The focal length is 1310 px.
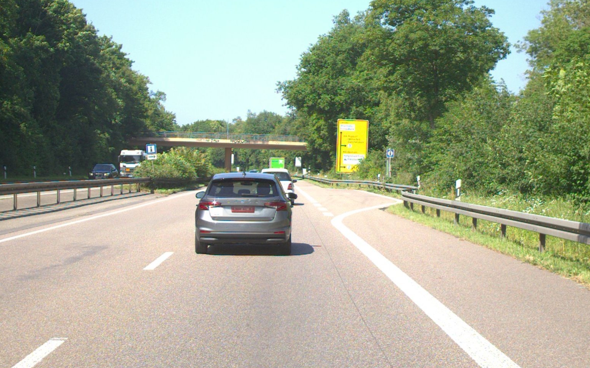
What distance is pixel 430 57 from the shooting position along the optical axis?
227 feet

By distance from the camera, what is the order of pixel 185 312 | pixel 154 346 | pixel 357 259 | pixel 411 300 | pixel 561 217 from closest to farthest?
pixel 154 346, pixel 185 312, pixel 411 300, pixel 357 259, pixel 561 217

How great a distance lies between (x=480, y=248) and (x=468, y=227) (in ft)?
25.6

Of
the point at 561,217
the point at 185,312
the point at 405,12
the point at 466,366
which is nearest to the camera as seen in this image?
the point at 466,366

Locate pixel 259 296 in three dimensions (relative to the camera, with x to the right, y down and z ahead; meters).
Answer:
(-0.43, 1.35, 15.80)

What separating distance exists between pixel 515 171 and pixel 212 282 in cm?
1939

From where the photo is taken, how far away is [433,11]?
222ft

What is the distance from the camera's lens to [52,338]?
11771mm

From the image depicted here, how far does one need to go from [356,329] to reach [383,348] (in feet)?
4.12

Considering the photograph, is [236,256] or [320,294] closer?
[320,294]

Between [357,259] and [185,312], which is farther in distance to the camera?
[357,259]

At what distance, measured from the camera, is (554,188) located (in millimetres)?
30756

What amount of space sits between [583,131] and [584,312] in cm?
1498

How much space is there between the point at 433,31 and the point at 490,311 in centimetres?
5327

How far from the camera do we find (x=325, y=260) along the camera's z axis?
22.0 m

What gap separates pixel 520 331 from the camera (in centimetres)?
1266

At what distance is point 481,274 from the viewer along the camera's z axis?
19.6m

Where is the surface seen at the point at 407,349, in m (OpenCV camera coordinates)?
(0.97, 1.43, 11.37)

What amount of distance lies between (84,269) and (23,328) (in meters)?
6.84

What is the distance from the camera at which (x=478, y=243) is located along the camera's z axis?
27350mm

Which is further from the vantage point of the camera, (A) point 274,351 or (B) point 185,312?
(B) point 185,312

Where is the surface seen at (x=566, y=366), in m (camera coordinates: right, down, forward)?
(2.15, 1.44, 10.42)

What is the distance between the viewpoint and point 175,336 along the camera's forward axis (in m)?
12.0
